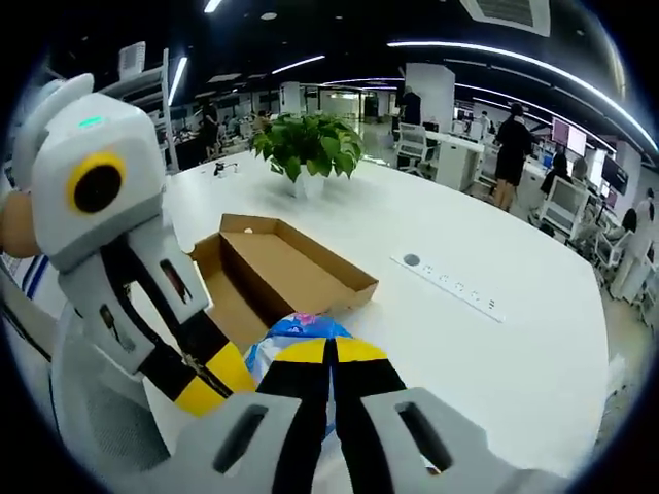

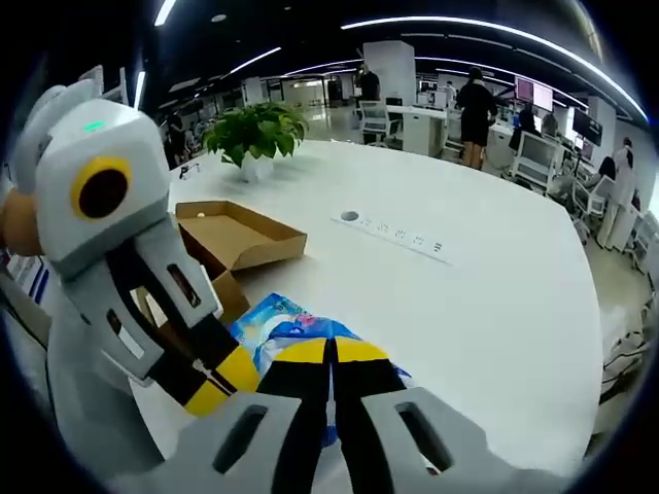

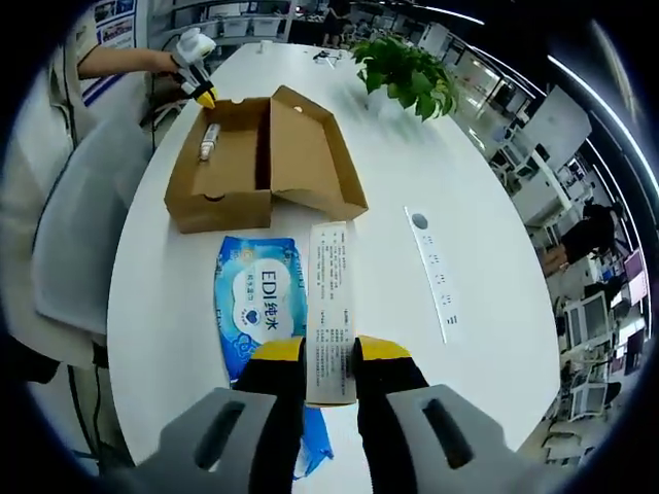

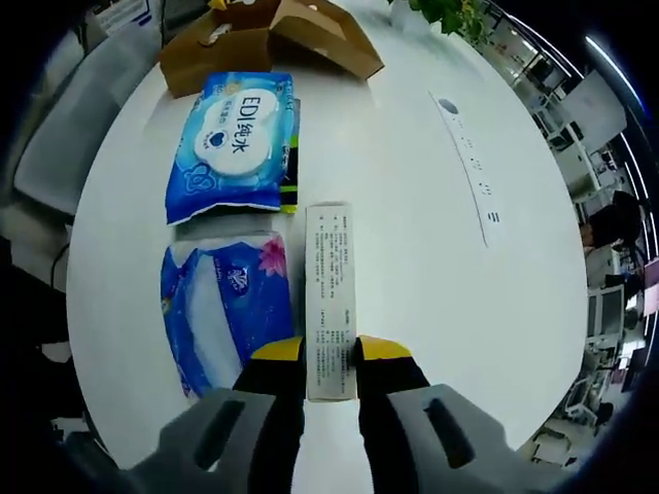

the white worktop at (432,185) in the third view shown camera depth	50.5 cm
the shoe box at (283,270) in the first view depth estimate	36.2 cm
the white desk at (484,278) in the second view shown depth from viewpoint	31.6 cm
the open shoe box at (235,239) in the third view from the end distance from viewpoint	39.3 cm
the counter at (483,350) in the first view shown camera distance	26.6 cm
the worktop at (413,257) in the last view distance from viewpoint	19.7 cm
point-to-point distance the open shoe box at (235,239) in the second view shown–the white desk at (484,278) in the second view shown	47.3 cm
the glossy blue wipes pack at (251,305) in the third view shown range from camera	24.1 cm
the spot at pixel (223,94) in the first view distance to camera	464.6 cm
